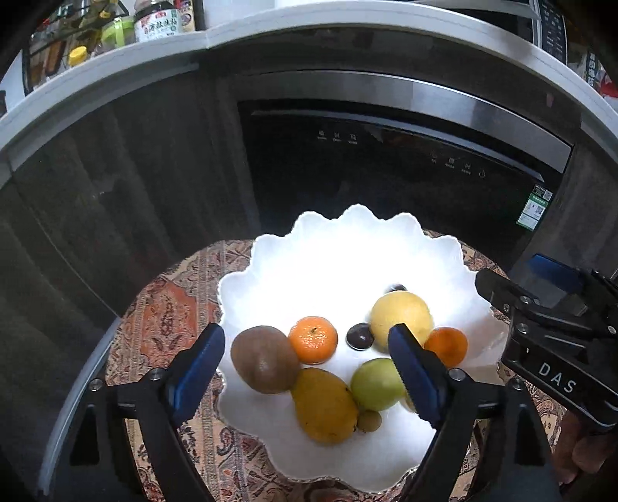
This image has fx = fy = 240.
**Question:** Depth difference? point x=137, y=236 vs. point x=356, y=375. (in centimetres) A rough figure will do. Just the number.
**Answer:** 15

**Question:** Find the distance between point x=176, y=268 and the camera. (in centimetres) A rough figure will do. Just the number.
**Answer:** 32

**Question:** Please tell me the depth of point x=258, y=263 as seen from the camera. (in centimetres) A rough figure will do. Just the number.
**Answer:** 25

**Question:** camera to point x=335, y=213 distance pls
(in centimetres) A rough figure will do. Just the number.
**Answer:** 48

